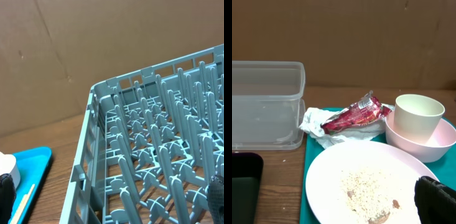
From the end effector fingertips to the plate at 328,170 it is 224 millimetres.
